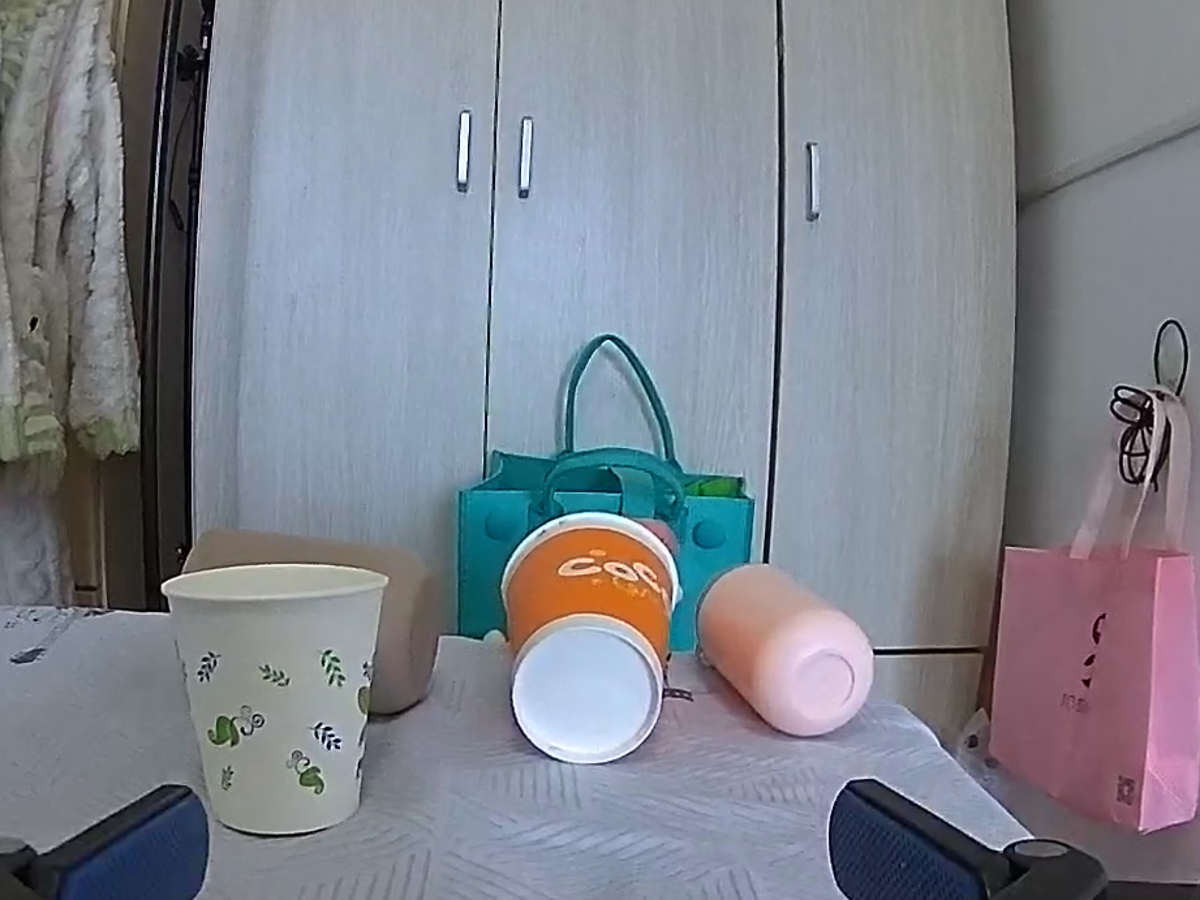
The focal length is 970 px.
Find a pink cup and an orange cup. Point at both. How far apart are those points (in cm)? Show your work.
Pink cup: at (787, 653), depth ≈ 40.1 cm
Orange cup: at (592, 637), depth ≈ 36.8 cm
Difference across the image ≈ 8.7 cm
Depth difference = 40.1 − 36.8 = 3.3 cm
Total distance = √(difference across the image² + depth difference²) = √(8.7² + 3.3²) = 9.3 cm
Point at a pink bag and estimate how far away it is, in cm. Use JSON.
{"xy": [1097, 689], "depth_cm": 83.4}
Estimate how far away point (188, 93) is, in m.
1.284
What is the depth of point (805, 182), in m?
1.080
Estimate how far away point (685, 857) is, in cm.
30.1
